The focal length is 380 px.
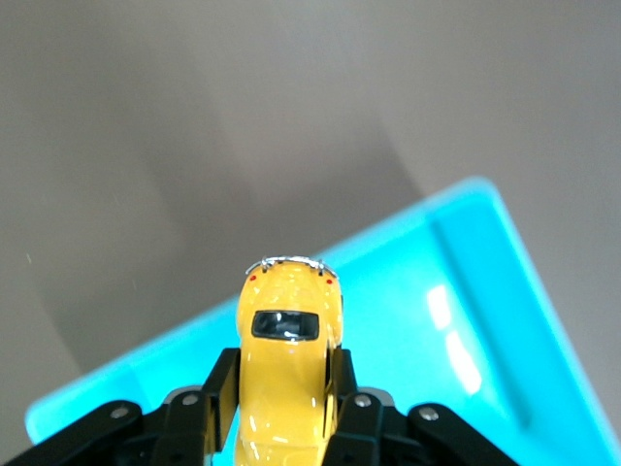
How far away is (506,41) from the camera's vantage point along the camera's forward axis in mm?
304

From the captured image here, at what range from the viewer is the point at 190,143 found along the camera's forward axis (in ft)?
1.025

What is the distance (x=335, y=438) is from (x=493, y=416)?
30.1 centimetres

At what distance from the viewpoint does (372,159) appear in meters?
0.312

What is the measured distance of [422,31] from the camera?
0.304m

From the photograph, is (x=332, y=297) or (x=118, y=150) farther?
(x=118, y=150)

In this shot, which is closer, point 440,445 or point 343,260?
point 440,445

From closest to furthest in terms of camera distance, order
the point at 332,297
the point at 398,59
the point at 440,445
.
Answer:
the point at 440,445, the point at 332,297, the point at 398,59

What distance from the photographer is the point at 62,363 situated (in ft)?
1.076

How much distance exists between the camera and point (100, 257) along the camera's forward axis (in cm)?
32.1

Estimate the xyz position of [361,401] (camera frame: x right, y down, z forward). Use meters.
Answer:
(0.015, 0.051, 0.115)

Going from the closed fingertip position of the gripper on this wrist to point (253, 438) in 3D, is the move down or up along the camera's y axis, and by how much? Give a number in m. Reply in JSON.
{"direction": "down", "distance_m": 0.019}

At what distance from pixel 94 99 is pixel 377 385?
342 mm

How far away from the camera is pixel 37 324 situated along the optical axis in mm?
326

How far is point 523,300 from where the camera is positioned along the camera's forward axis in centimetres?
24.8

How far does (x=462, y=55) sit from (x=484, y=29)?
1.08 inches

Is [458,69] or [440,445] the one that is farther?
[458,69]

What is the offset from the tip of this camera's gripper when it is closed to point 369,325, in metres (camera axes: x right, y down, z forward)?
(0.059, 0.019, 0.159)

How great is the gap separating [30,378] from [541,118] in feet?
1.619

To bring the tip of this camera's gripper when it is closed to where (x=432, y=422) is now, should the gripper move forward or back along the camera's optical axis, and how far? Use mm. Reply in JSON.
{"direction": "back", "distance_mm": 60}

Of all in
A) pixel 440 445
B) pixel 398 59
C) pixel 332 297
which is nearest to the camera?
pixel 440 445

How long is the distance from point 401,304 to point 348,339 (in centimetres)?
5.4

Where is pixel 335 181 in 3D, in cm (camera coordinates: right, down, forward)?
(1.9, -4.5, 31.4)

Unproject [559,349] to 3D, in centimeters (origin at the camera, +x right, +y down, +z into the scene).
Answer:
(15.6, 7.3, 23.6)

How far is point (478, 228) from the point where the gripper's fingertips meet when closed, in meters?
0.169

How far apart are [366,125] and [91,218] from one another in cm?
24.5

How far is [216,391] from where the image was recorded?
4.92 inches
